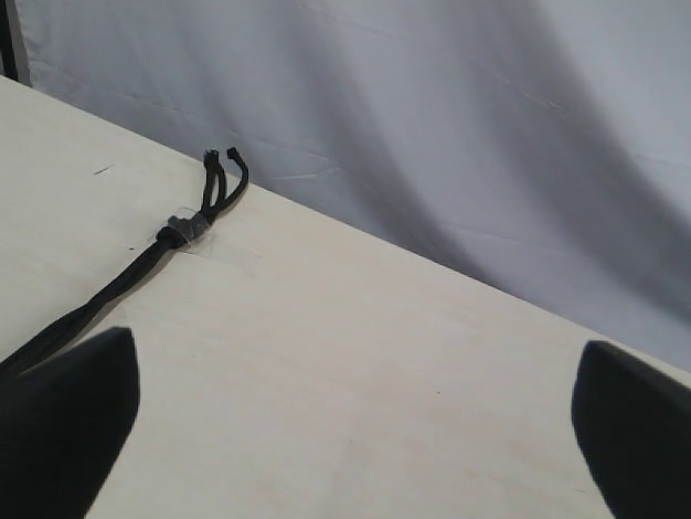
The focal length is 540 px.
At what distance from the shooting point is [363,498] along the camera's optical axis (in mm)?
401

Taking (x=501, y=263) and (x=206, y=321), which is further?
(x=501, y=263)

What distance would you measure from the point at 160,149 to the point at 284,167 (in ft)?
1.314

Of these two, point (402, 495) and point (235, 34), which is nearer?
point (402, 495)

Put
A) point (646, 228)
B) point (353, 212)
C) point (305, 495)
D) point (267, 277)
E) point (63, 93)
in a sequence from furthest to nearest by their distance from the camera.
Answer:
point (63, 93), point (353, 212), point (646, 228), point (267, 277), point (305, 495)

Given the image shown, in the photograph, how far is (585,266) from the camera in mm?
901

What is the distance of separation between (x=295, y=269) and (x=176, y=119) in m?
0.646

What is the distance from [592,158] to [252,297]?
1.839 feet

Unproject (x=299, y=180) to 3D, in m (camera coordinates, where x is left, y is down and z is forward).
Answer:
(0.087, -0.150, 1.027)

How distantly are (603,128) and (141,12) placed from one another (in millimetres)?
794

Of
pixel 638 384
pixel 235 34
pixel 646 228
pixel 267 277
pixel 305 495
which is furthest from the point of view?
pixel 235 34

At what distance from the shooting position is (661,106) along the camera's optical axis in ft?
2.354

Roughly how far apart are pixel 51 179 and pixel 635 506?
0.592 meters

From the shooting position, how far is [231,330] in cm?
47.7

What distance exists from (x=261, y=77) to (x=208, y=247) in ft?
1.673

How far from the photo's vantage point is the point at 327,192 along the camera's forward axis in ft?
3.347

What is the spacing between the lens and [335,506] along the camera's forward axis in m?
0.392

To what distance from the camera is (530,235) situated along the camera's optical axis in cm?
90.4

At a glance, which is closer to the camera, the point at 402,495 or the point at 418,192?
the point at 402,495

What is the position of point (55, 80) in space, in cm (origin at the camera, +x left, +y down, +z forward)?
(60.0, -37.2, 112.2)

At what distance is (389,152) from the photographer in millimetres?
928

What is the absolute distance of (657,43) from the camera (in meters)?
0.678

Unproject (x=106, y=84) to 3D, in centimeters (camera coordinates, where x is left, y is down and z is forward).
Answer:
(47.6, -34.9, 107.9)
